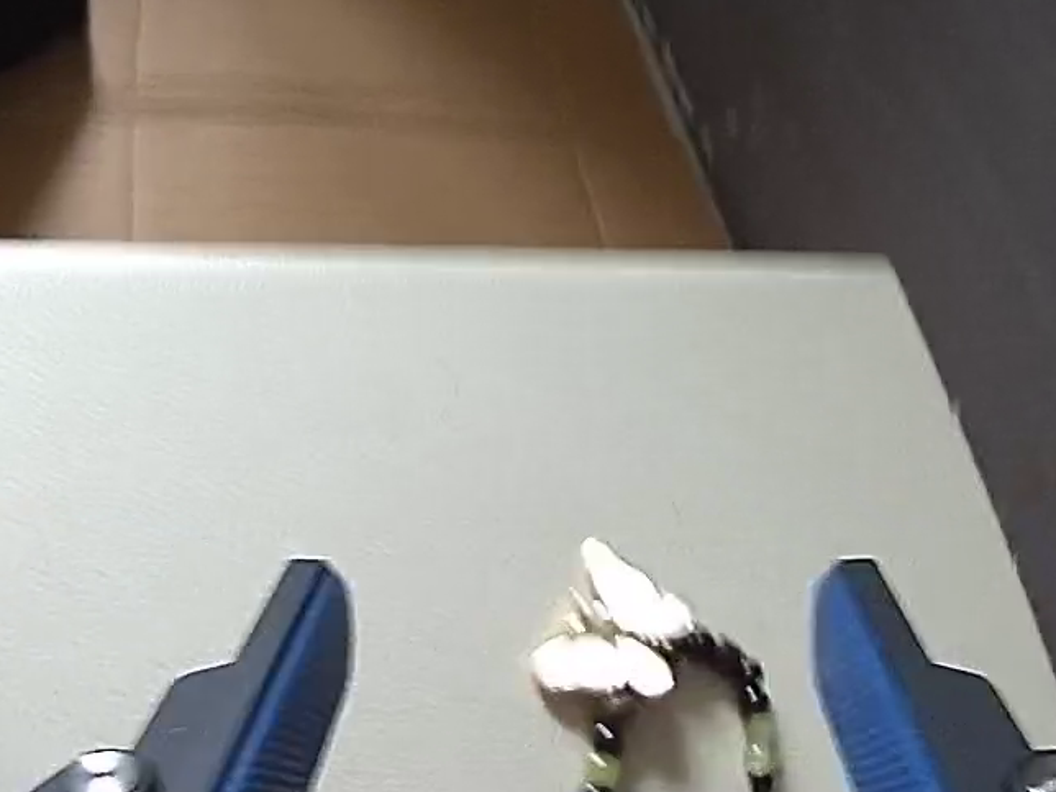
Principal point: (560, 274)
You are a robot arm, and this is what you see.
in camera coordinates (x right, y down, z forward), what is the position of the gold butterfly charm? use mm.
Answer:
(10, 75, 232)
